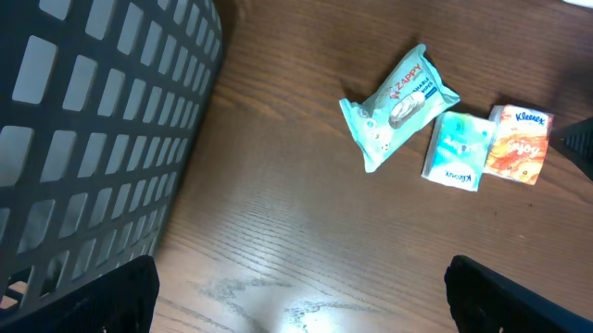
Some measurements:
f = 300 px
### What two moves in the plane perpendicular to the gripper's axis would put the TCP in line with the teal wipes pack at (412,97) (cm)? A rough figure will do.
right 11, then up 0

### How far from the tips of my gripper is the orange tissue pack at (520,146) (cm)? A rough figure will do. Leave out the unit.
30

